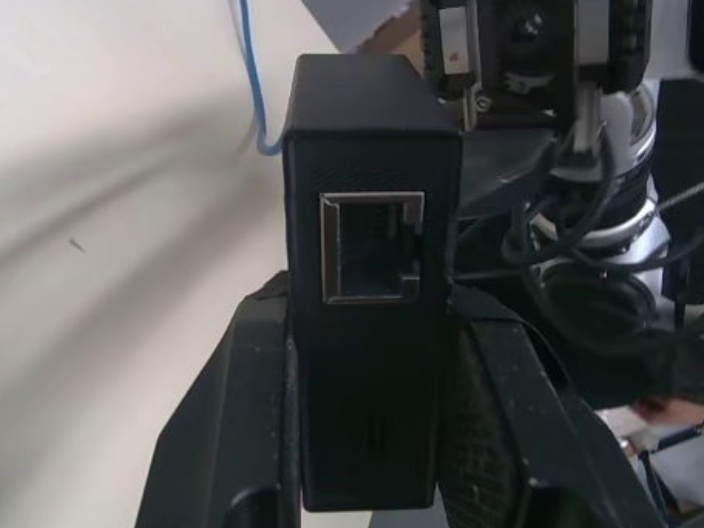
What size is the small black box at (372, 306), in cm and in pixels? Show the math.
True size ≈ 7.3 cm
Edges: (372, 54), (372, 508)
Apparent size = 508 - 54 = 454 px
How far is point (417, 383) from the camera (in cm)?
8.2
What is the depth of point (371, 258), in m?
0.077
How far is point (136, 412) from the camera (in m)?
0.207
